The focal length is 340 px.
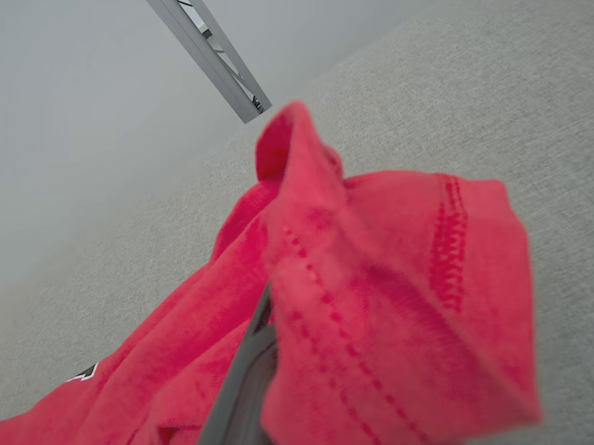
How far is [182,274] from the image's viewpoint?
0.825ft

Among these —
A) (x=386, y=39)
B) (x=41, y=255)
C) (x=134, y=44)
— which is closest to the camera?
(x=386, y=39)

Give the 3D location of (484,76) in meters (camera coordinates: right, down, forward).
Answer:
(0.120, -0.094, 0.219)

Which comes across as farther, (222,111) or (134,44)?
(222,111)

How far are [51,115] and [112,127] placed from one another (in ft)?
0.35

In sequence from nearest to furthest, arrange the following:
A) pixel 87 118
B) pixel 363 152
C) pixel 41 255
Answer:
1. pixel 363 152
2. pixel 87 118
3. pixel 41 255

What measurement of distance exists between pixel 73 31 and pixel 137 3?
0.385 ft

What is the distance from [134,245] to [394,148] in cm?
25.1

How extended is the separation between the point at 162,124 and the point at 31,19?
25.2 centimetres

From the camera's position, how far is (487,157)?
178mm

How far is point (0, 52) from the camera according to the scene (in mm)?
542

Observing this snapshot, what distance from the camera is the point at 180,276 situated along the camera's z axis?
0.824 ft

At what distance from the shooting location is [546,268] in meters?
0.13

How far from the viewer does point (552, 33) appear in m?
0.21

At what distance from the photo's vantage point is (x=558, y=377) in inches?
4.47

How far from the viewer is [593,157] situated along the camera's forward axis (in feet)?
0.49

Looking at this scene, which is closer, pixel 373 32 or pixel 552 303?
pixel 552 303

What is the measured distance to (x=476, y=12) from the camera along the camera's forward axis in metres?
0.28

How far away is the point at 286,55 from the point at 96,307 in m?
0.52

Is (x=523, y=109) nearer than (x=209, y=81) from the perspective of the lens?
Yes

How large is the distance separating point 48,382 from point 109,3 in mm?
544

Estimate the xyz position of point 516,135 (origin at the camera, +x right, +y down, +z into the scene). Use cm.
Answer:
(11.4, -4.5, 17.8)

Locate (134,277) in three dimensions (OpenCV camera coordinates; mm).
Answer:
(-136, 46, 287)
